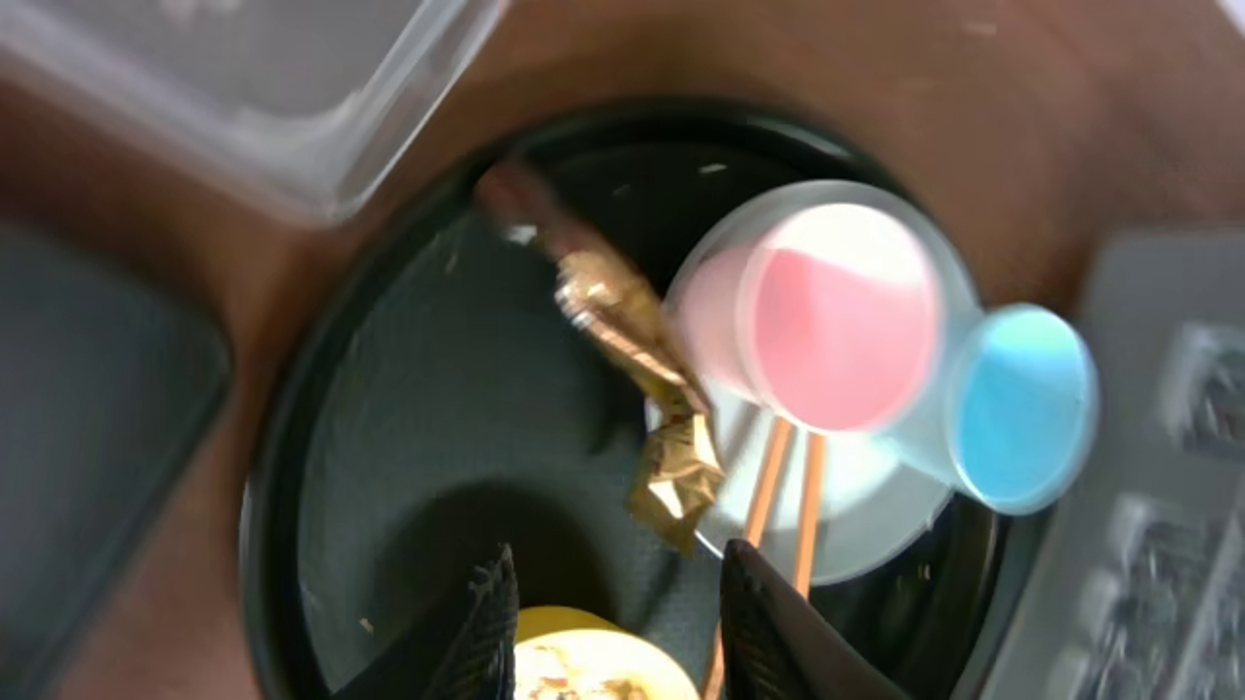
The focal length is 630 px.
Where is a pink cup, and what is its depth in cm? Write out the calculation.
Pixel: (810, 308)
Opposite edges: (715, 255), (932, 364)
Span in the image = √((932 − 715)² + (364 − 255)²) = 243 px
Actual span ≈ 8.6 cm
Distance = focal length × actual span ÷ span in the image = 630 × 8.6 ÷ 243 = 22.3 cm
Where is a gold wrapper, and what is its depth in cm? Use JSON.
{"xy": [607, 298], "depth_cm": 23.2}
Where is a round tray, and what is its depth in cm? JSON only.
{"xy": [456, 426], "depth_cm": 25.3}
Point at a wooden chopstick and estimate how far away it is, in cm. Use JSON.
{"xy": [753, 516], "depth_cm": 28.2}
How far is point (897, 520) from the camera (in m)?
0.321
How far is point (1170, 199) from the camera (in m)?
0.411
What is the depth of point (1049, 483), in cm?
25.1
